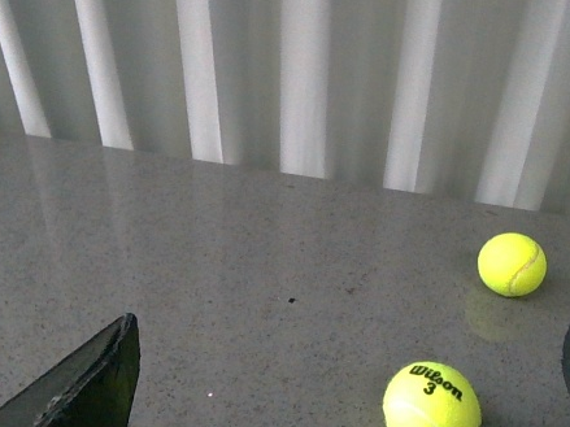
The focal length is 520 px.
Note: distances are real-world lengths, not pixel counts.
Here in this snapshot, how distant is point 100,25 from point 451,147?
1.675ft

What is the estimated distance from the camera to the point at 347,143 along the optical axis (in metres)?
0.725

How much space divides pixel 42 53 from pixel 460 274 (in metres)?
0.682

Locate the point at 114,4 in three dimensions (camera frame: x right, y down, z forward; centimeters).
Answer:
(-23.1, -28.4, 71.6)

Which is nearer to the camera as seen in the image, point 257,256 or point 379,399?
point 379,399

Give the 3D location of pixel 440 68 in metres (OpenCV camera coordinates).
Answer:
(0.191, -0.178, 0.635)

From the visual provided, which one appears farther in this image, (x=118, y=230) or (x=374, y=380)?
(x=118, y=230)

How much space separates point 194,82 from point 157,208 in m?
0.196

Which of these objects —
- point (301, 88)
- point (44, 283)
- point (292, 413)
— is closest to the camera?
point (292, 413)

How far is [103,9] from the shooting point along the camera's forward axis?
2.360 feet

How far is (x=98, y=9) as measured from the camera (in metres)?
0.721

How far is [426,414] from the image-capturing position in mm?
343

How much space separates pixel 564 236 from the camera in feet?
2.104

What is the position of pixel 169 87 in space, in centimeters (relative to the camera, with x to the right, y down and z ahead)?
(-16.8, -18.3, 76.6)

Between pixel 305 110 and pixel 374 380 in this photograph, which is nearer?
pixel 374 380

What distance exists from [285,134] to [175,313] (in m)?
0.341

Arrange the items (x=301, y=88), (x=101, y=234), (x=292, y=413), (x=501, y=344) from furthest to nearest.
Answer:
(x=301, y=88) > (x=101, y=234) > (x=501, y=344) > (x=292, y=413)

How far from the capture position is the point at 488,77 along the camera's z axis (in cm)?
63.2

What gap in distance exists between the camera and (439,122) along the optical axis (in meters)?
0.670

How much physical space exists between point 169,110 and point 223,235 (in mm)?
265

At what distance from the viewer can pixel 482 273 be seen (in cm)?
53.6

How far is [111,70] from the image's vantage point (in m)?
0.768

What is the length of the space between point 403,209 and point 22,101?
2.032 feet
